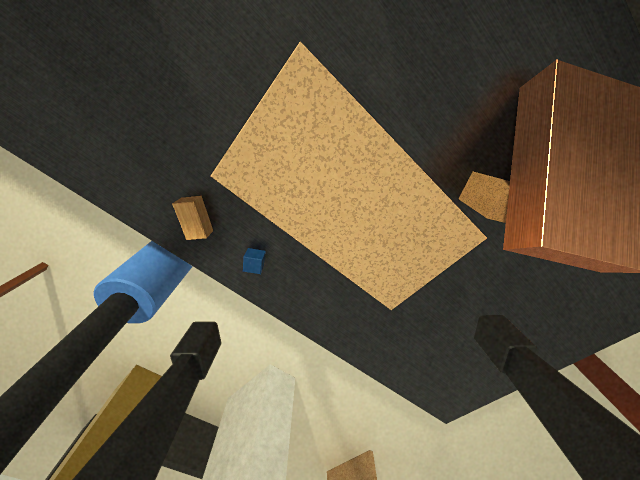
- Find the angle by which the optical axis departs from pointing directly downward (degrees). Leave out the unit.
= 28
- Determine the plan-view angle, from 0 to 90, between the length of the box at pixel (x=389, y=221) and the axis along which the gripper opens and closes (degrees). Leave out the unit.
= 42
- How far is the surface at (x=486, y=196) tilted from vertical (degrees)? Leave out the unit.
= 0
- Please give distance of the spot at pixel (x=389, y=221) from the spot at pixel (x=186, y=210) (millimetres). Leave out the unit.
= 240
